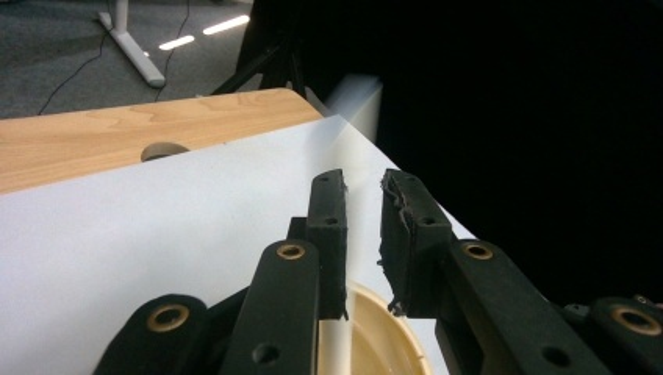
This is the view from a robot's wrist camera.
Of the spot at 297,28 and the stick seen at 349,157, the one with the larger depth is the spot at 297,28.
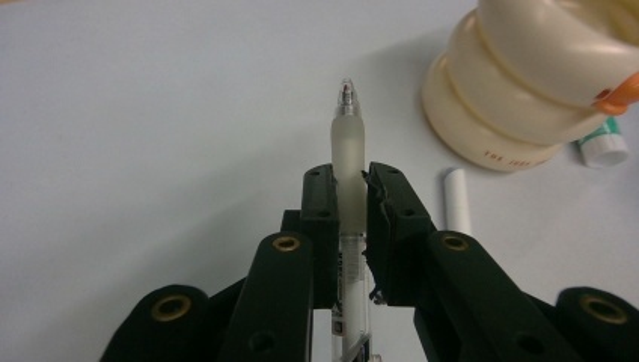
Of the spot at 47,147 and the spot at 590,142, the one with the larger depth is the spot at 590,142.
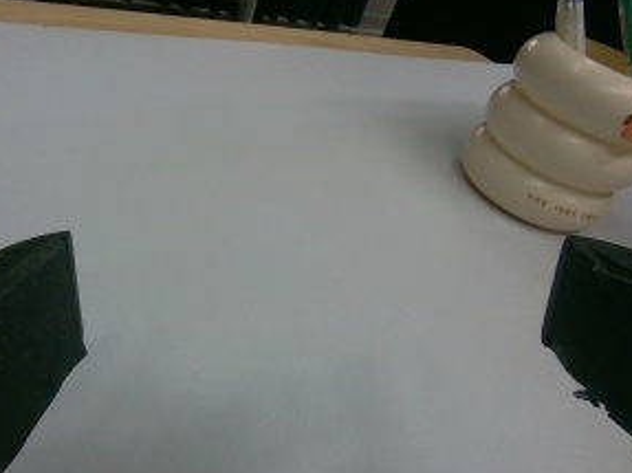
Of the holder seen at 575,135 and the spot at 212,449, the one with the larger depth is the holder seen at 575,135.
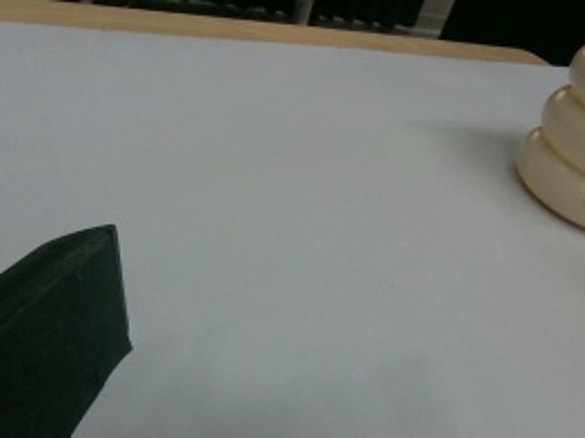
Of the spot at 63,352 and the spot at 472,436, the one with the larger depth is the spot at 472,436.
